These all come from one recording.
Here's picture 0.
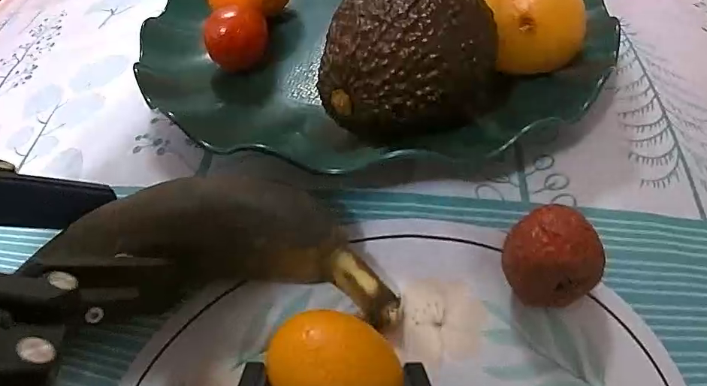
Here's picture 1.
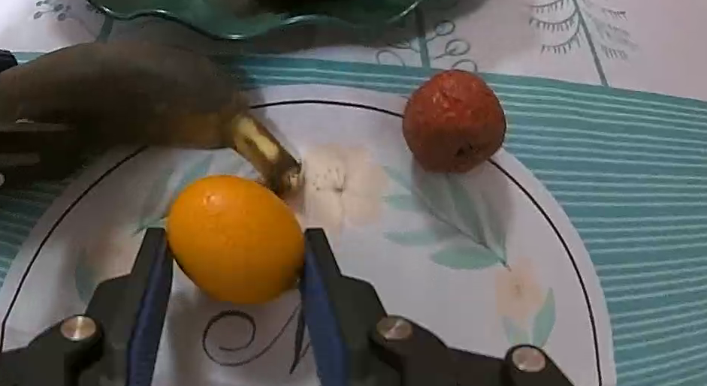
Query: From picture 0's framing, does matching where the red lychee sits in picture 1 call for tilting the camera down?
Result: yes
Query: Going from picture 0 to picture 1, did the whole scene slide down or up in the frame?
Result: up
